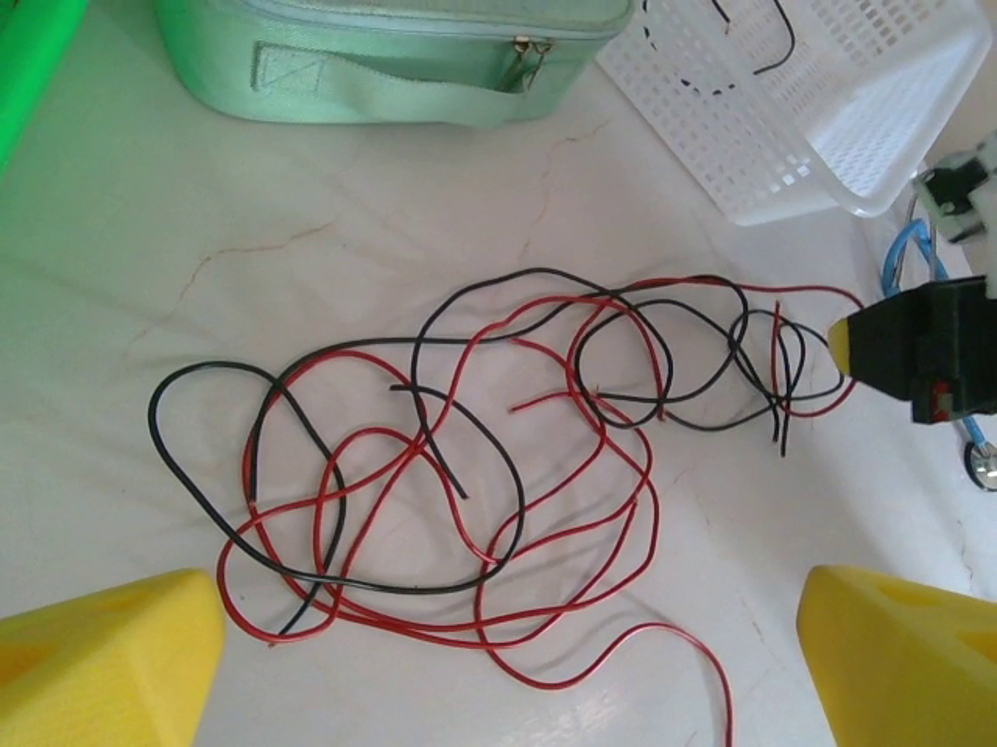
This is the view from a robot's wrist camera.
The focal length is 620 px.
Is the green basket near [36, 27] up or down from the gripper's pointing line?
up
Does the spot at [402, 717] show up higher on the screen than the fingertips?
no
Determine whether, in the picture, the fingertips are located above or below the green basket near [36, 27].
below
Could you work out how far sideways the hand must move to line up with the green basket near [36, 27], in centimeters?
16.1cm left
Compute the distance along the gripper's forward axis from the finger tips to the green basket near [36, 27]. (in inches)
6.6in
